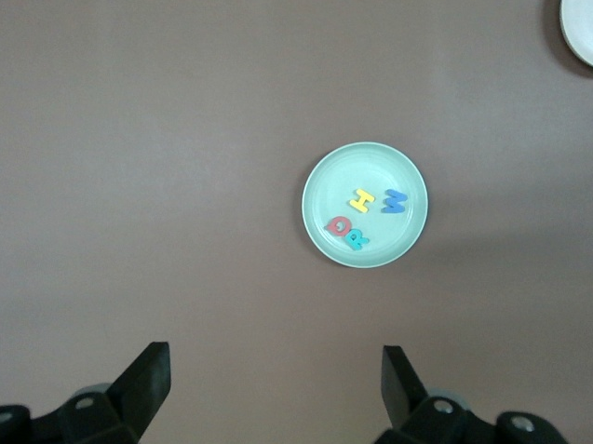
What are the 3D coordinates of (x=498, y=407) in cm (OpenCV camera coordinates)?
(36.0, 33.1, 63.0)

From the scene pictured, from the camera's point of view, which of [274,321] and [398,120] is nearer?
[398,120]

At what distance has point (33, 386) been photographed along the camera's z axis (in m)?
0.638

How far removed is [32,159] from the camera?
59.3 cm

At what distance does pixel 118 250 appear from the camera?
0.609 m

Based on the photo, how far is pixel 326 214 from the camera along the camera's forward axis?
1.945ft

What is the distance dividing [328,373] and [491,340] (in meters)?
0.292

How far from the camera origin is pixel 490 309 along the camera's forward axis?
2.010ft

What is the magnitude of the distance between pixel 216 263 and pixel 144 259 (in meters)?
0.122

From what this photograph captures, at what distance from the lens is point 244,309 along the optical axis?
61.8 centimetres

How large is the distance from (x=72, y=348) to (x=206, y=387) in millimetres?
245

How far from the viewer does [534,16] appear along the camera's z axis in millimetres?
562

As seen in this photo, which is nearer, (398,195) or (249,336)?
(398,195)

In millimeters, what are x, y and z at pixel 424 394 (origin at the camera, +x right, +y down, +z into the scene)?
(42, 56, 115)

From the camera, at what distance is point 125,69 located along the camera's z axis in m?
0.576

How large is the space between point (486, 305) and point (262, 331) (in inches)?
15.25

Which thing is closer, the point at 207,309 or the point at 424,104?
the point at 424,104

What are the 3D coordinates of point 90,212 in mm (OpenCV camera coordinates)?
(-343, -15, 602)

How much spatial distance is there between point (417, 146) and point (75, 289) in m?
0.624

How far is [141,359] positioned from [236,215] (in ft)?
1.552

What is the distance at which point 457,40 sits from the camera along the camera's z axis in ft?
1.858
